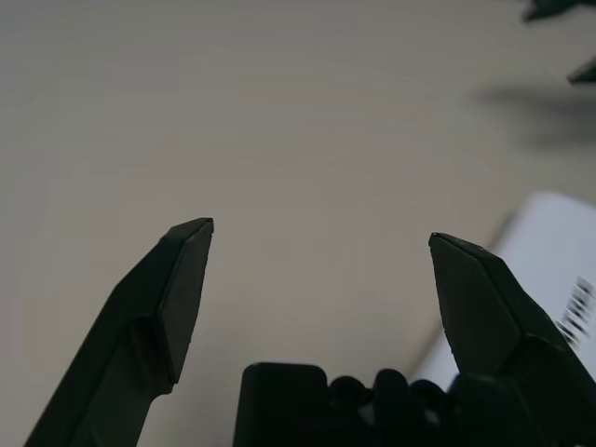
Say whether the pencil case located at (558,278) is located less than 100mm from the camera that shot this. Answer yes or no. no
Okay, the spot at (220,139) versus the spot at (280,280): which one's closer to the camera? the spot at (280,280)
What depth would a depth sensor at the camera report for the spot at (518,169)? 281mm
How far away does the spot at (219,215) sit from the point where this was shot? 272mm
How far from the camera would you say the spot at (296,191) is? 283mm
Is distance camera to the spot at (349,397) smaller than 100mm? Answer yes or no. yes
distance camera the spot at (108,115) 394mm
